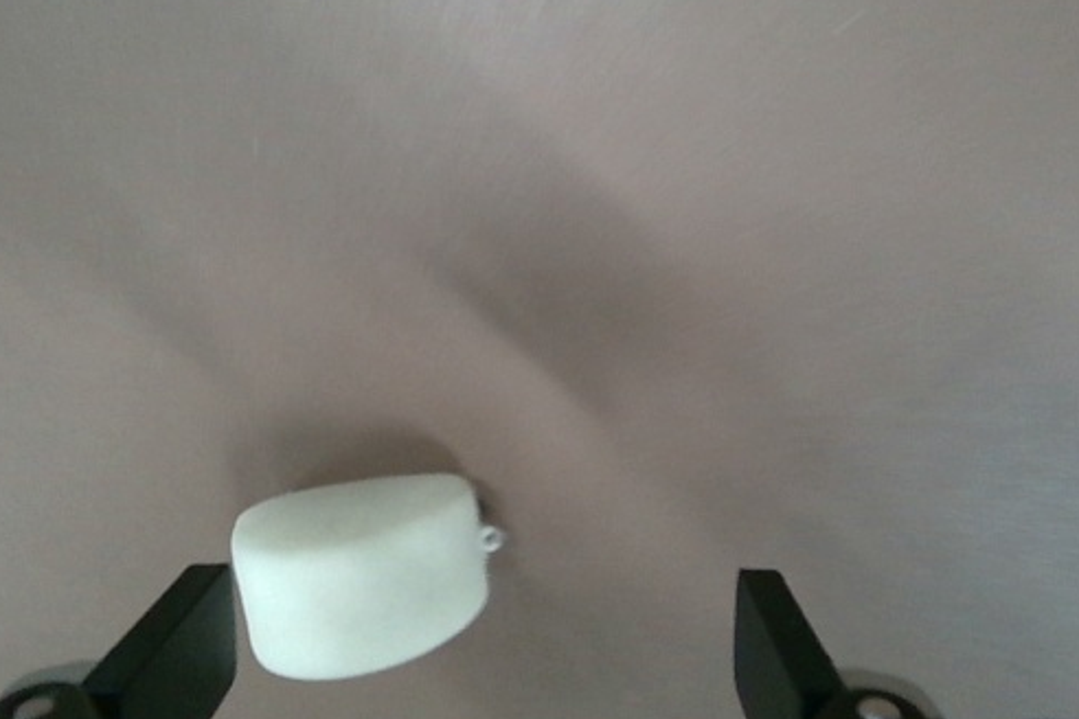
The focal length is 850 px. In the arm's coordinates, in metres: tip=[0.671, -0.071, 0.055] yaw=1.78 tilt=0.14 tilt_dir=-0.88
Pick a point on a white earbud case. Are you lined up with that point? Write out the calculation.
White earbud case: pixel (362, 571)
Spot straight below the gripper: (527, 492)
Offset right in the image ≈ -0.032 m
Offset up in the image ≈ -0.003 m
Image right, in the arm's axes = (cos(yaw), sin(yaw)) = (cos(1.78), sin(1.78)) = (-0.208, 0.978)
Image up, in the arm's axes = (-sin(yaw), cos(yaw)) = (-0.978, -0.208)
Move = offset right × image right + offset up × image up = -0.032 × (-0.208, 0.978) + (-0.003) × (-0.978, -0.208) = (0.010, -0.031) m
Goal = tip + move = (0.671, -0.071) + (0.010, -0.031) = (0.681, -0.102) m
Distance to move = √(0.010² + (-0.031)²) = 0.033 m
Lined up (within 0.02 m)? 0.033 ≥ 0.02, so no
